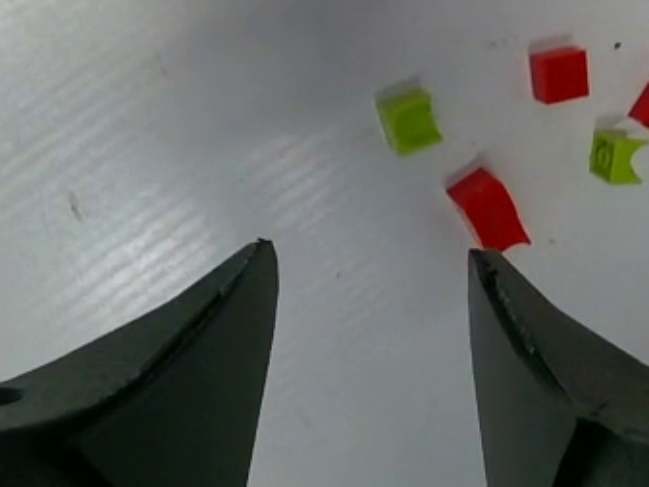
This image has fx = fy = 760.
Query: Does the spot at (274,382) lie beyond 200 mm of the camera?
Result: yep
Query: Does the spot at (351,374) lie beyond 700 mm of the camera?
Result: nope
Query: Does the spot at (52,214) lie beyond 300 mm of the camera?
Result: nope
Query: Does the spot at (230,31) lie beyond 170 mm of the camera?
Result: yep
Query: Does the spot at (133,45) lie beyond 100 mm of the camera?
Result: yep
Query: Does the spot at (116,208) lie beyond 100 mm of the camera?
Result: yep
